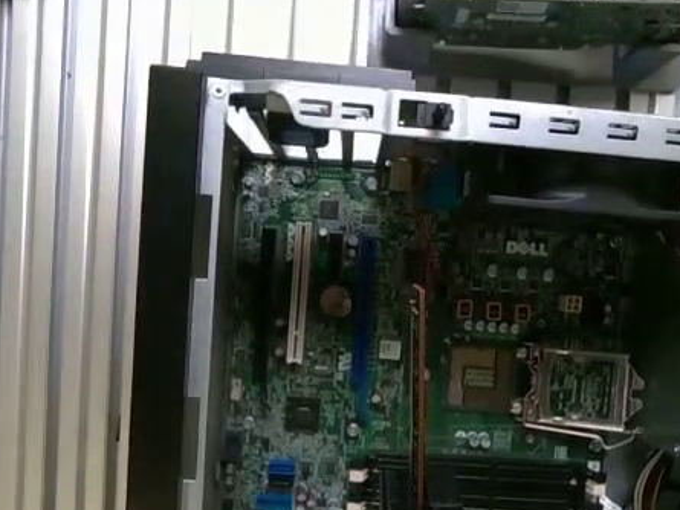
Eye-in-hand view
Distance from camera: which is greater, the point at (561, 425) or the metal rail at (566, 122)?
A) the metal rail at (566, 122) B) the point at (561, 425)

B

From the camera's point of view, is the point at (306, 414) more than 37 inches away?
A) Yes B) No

B

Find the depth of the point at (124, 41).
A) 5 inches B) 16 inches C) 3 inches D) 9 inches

B

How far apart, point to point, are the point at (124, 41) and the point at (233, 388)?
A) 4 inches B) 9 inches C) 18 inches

B

